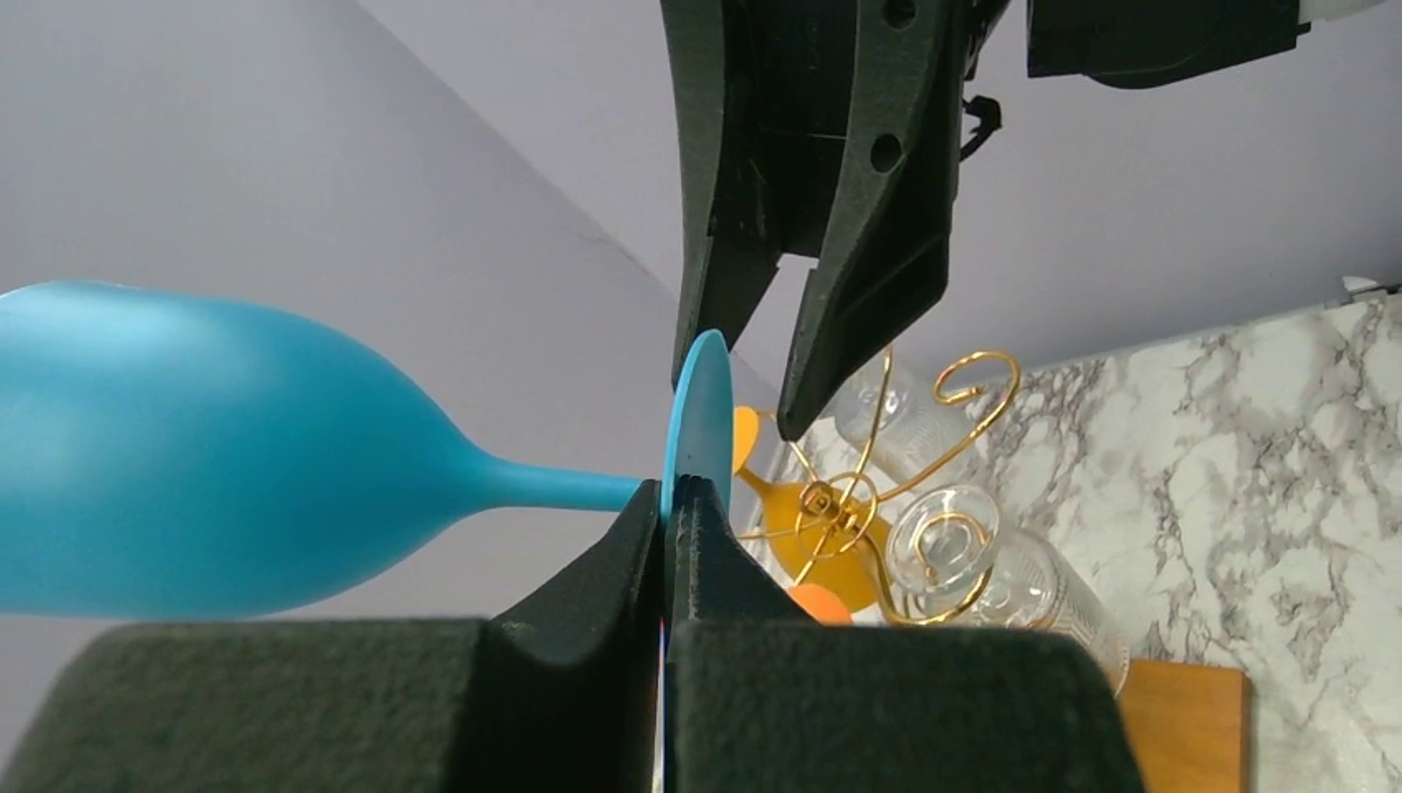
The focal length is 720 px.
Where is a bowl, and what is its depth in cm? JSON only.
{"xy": [182, 461], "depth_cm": 14.1}
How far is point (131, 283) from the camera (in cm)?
59.3
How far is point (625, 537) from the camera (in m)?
0.11
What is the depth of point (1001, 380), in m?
0.84
